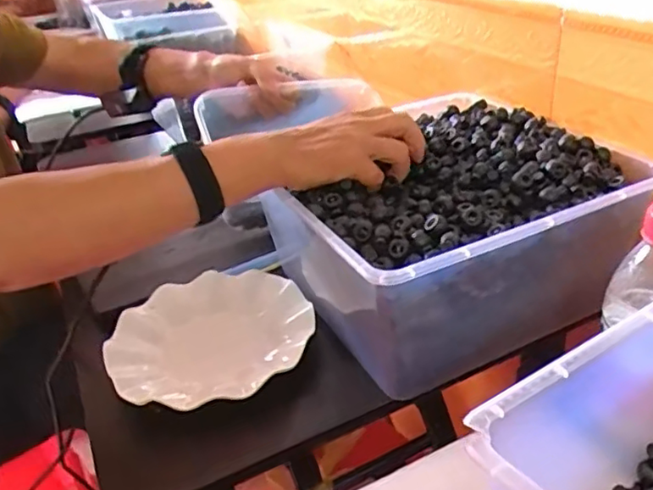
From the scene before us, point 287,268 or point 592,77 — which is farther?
point 287,268

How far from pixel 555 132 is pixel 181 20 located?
0.844 meters

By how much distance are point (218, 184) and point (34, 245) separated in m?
0.144

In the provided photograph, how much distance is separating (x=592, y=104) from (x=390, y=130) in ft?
0.659

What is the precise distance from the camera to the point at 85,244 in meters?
0.462

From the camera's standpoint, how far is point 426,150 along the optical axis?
0.560 m

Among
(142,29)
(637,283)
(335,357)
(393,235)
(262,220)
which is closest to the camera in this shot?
(637,283)

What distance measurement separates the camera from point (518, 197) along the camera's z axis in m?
0.490

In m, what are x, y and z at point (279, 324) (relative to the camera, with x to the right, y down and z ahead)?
(-0.044, 0.075, 0.569)

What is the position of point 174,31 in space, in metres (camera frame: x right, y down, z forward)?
(-0.284, -0.398, 1.137)

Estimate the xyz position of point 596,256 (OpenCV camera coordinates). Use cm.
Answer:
(22.8, 1.0, 49.5)

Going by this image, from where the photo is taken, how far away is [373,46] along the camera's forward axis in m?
0.982

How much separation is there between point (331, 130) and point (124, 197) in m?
0.177

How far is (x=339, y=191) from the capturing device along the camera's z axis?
0.519 meters

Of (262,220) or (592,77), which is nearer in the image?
(592,77)

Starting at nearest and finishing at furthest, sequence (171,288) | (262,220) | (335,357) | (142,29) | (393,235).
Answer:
(393,235)
(335,357)
(171,288)
(262,220)
(142,29)

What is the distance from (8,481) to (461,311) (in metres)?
0.690

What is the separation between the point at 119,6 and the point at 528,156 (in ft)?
3.772

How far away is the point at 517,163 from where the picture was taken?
0.512 metres

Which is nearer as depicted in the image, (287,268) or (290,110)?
(287,268)

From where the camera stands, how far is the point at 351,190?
514mm

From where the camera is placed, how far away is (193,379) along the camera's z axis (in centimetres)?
52.9

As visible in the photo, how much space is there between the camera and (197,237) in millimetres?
704
